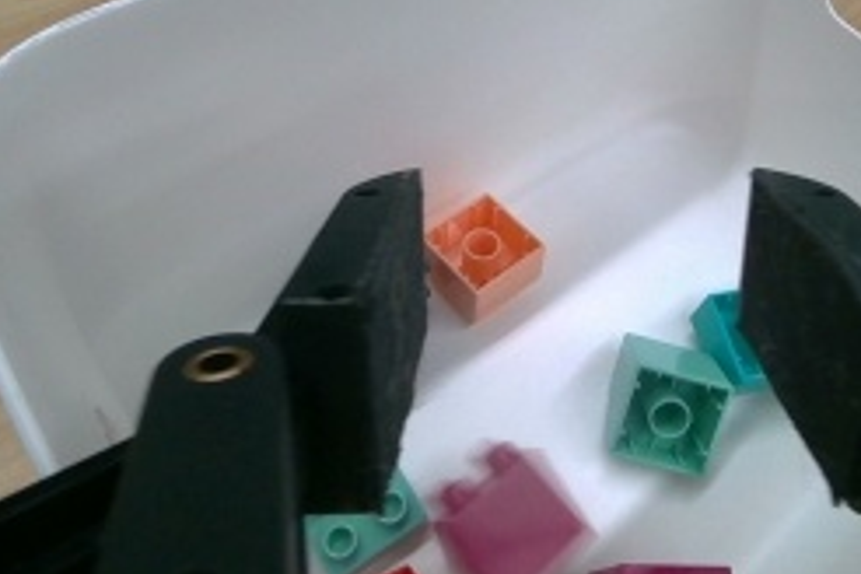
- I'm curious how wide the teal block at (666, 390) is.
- 1.4 in
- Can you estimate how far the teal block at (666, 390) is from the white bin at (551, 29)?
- 4.7 in
